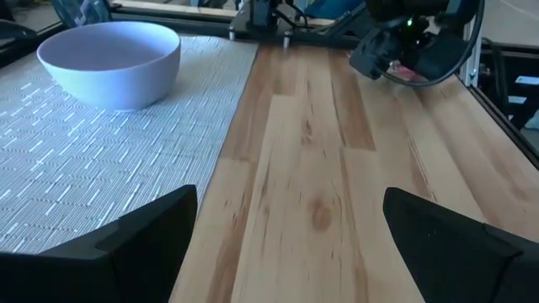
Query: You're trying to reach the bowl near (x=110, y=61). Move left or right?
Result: left
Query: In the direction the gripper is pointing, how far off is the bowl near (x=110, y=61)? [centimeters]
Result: 30.2 centimeters
